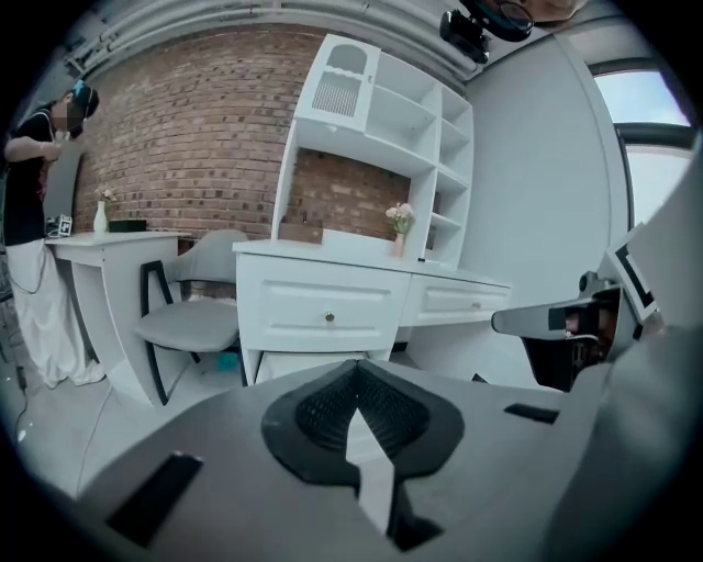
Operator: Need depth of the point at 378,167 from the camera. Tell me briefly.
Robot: 921 mm, roughly.
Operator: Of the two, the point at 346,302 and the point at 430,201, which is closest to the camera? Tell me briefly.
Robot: It's the point at 346,302.
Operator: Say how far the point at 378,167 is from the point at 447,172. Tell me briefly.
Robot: About 419 mm, straight-line.
